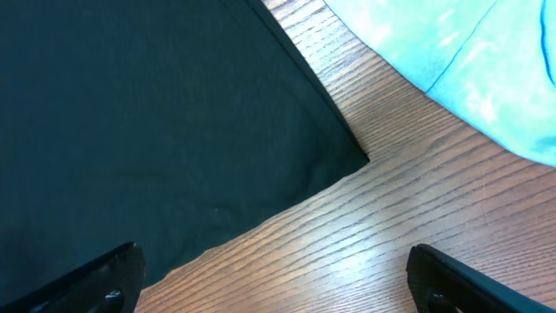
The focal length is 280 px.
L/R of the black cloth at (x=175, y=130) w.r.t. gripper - Left
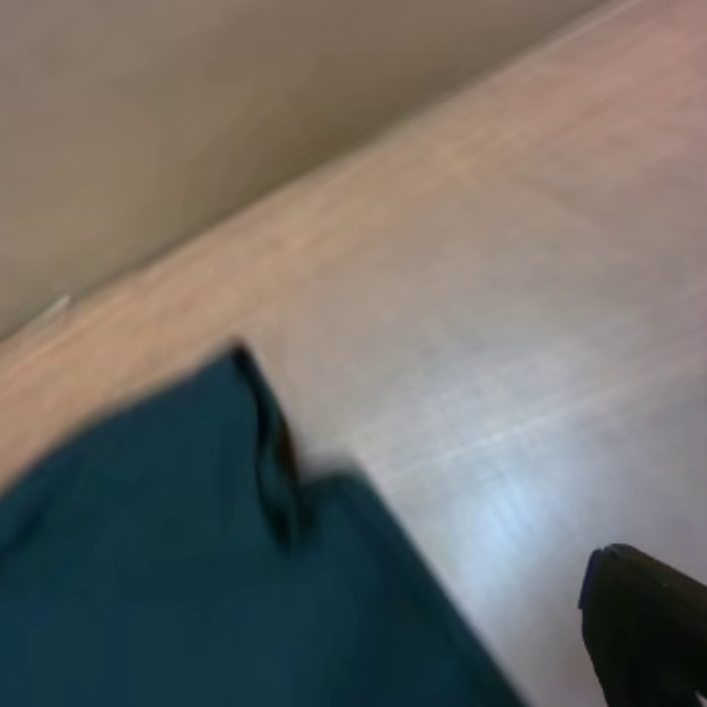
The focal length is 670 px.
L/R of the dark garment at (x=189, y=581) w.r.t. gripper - Left
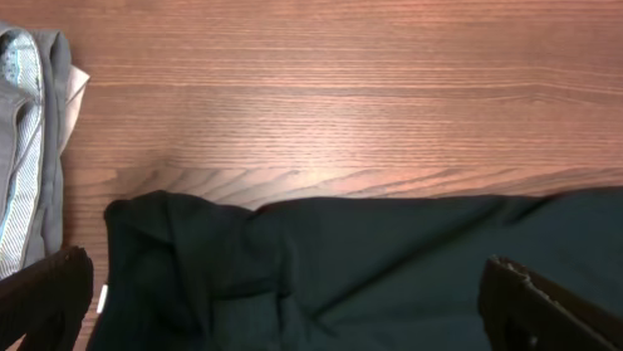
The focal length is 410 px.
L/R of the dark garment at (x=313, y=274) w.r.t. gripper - Right
